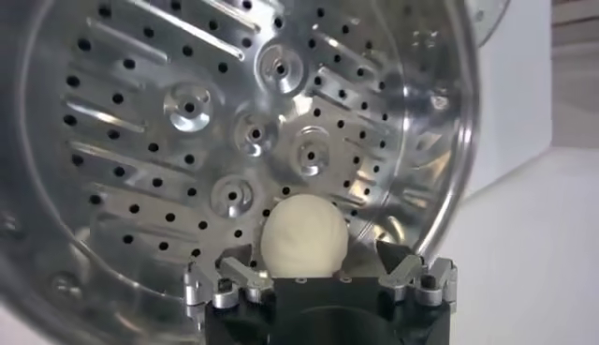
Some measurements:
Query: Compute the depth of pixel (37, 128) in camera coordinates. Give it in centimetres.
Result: 17.9
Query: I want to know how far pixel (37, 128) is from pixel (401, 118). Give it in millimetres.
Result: 266
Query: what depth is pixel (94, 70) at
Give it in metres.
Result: 0.186
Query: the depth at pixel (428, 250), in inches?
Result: 9.4
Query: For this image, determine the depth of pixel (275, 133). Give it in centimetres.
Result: 24.0
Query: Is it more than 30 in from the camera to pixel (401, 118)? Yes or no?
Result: No.
